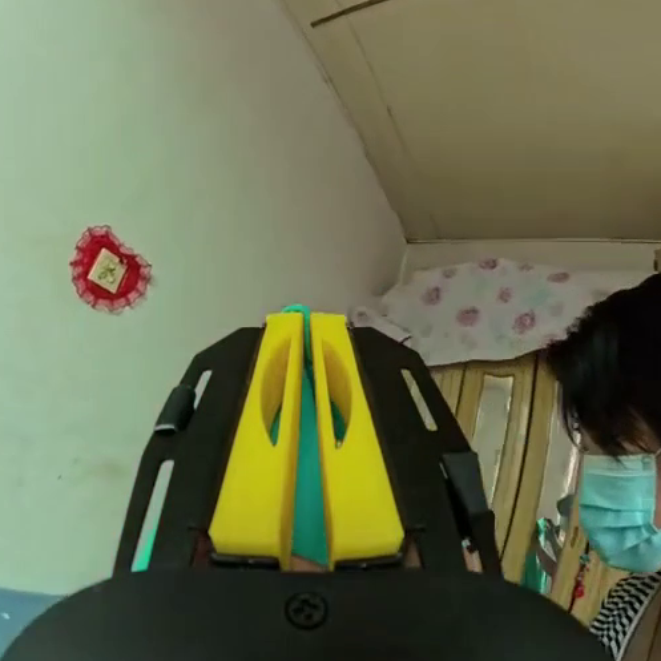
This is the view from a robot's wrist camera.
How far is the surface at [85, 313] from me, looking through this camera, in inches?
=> That's 45.4 in.
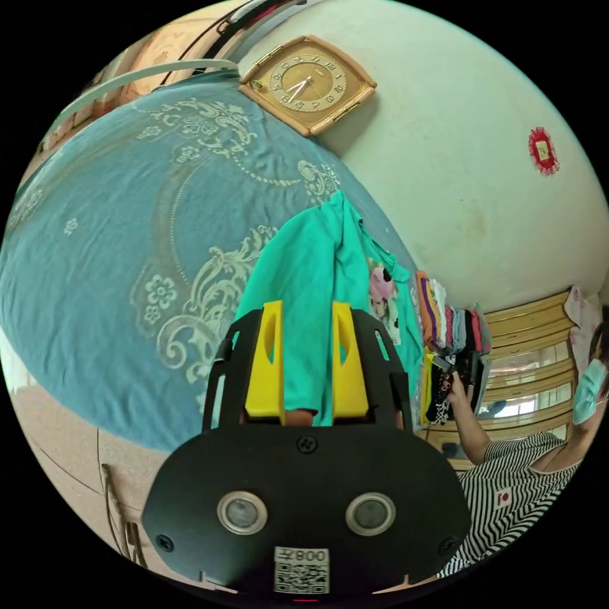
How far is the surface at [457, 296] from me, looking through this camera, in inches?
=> That's 55.2 in.
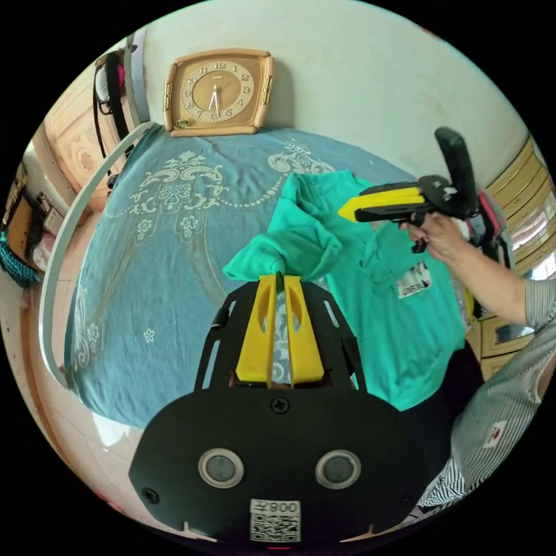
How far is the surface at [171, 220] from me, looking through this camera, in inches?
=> That's 13.7 in.
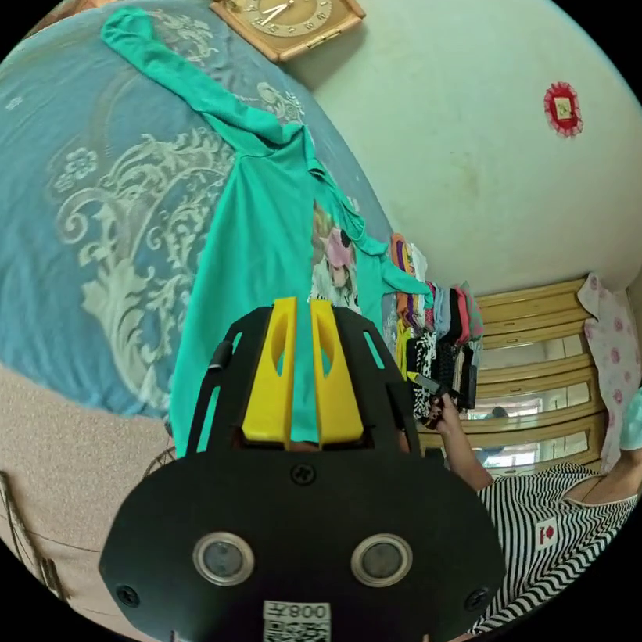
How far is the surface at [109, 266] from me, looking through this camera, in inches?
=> That's 6.4 in.
